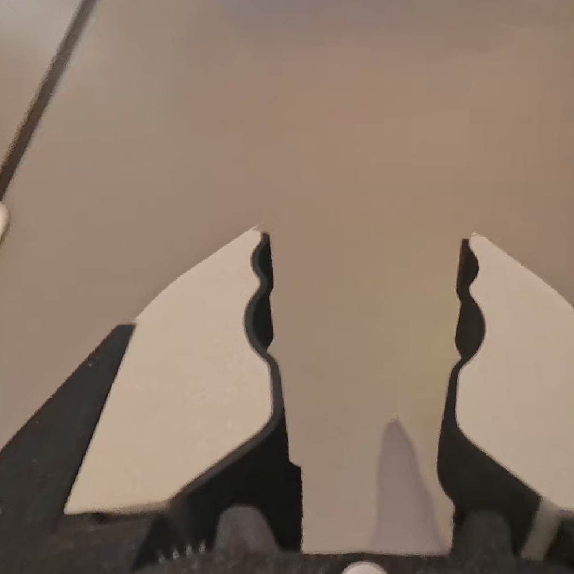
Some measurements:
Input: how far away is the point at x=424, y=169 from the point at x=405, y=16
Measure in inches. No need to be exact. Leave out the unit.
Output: 6
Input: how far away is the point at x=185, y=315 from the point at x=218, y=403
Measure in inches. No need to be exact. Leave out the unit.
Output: 1
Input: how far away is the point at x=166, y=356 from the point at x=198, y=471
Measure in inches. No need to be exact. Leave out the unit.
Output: 1
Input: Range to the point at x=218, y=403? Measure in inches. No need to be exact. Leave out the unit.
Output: 3
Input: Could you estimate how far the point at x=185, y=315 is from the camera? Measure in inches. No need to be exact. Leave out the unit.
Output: 4
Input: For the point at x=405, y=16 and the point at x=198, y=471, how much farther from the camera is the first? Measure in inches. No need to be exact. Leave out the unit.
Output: 11
